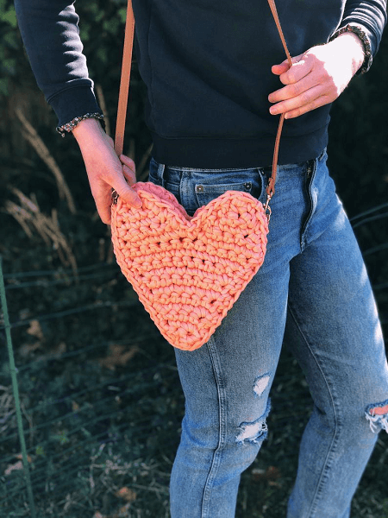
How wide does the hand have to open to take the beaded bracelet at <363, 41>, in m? 0.08
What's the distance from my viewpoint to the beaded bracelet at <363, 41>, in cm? 143
